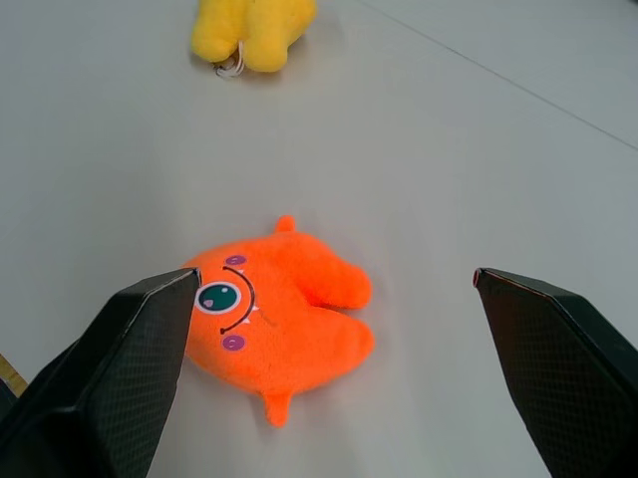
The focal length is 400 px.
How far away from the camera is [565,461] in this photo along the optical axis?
0.068 m

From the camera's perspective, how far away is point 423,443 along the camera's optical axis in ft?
0.676

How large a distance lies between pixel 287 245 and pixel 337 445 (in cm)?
11.0

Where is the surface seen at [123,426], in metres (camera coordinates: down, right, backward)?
(0.030, -0.030, -0.063)

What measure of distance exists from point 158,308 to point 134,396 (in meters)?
0.016

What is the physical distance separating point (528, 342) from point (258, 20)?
0.955 feet

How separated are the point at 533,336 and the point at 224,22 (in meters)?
0.302

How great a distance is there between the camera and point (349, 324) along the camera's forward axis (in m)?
0.202

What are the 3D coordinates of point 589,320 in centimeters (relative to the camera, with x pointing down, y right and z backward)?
(1.4, 4.8, -6.7)

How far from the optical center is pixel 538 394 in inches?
2.94

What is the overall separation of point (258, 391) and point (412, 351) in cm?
9.6

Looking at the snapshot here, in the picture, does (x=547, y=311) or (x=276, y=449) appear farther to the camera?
(x=276, y=449)

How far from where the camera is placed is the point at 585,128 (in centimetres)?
36.5

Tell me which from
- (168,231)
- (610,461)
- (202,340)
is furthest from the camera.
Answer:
(168,231)

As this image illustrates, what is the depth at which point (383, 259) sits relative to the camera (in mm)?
261

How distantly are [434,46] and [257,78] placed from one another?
0.194 meters

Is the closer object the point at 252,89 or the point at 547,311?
the point at 547,311

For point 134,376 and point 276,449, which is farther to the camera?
point 276,449

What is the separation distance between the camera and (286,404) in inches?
7.42

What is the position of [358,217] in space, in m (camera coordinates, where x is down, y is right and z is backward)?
(-0.014, 0.032, -0.278)

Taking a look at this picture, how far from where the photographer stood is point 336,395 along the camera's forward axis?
0.724 ft

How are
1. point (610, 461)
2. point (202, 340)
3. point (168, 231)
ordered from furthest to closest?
point (168, 231) → point (202, 340) → point (610, 461)

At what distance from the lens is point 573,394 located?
2.57 inches
